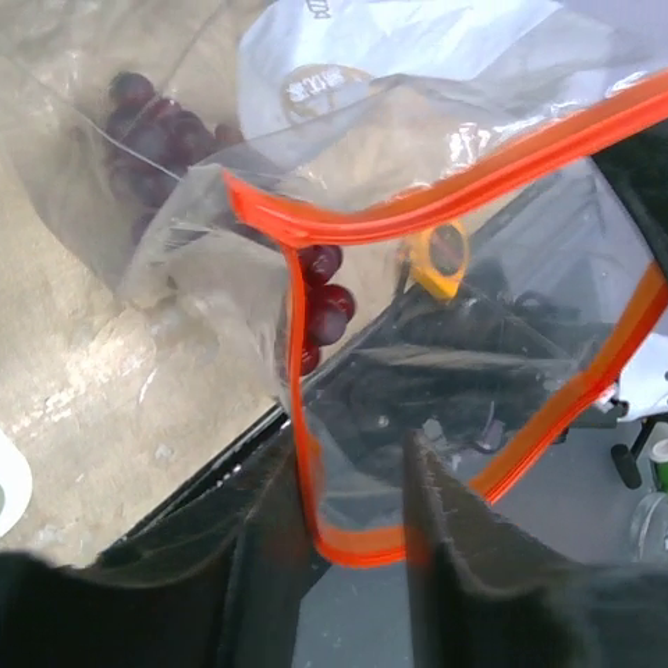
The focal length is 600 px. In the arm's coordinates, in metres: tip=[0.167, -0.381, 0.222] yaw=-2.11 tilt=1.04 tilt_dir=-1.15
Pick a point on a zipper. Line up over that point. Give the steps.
Zipper: pixel (443, 209)
Going straight down, the gripper lands at: (76, 366)
Error right in the image ≈ -0.029 m, ignoring height (the point only appears right of the landing spot because of the viewpoint)
Error up in the image ≈ 0.047 m
Image right, in the arm's axes = (cos(yaw), sin(yaw)) = (cos(-2.11), sin(-2.11)) = (-0.513, -0.858)
Image up, in the arm's axes = (-sin(yaw), cos(yaw)) = (0.858, -0.513)
Move = error right × image right + error up × image up = -0.029 × (-0.513, -0.858) + 0.047 × (0.858, -0.513) = (0.055, 0.001) m
Target = tip + move = (0.167, -0.381) + (0.055, 0.001) = (0.222, -0.380) m
Length of the move = √(0.055² + 0.001²) = 0.055 m
Lined up before moving (within 0.02 m)? 0.055 ≥ 0.02, so no
